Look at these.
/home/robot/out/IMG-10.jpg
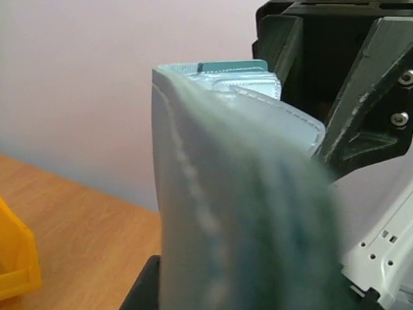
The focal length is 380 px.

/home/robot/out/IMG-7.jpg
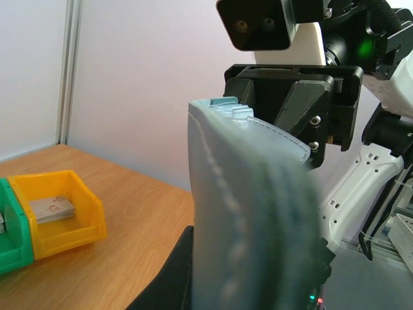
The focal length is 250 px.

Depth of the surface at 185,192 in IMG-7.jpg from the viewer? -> It's roughly 770 mm from the lens.
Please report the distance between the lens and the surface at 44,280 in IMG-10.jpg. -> Depth: 517 mm.
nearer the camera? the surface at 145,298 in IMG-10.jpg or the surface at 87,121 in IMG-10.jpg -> Closer: the surface at 145,298 in IMG-10.jpg
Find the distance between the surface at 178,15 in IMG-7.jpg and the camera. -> The depth is 677 mm.
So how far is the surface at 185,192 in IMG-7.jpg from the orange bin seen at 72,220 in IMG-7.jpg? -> 331 mm or so.
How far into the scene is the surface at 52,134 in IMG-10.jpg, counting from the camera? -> 807 mm, roughly.
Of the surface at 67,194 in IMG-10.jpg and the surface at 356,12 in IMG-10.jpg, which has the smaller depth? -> The surface at 356,12 in IMG-10.jpg is closest.
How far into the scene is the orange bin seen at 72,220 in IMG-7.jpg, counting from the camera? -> I'd estimate 526 mm.
